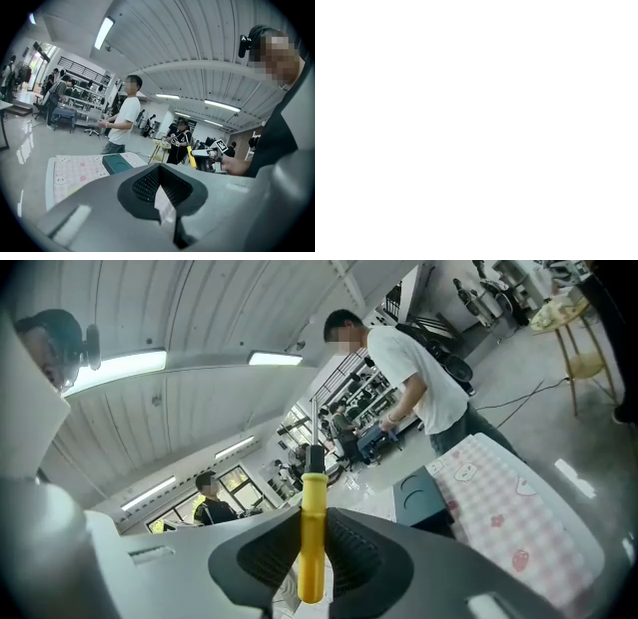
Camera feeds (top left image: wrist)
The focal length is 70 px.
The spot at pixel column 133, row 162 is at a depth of 65.8cm.
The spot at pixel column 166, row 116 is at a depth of 477.3cm.
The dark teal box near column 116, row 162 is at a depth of 46.2cm.
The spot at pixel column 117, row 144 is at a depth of 90.3cm.
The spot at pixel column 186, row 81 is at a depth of 213.4cm.
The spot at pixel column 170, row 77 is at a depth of 226.0cm.
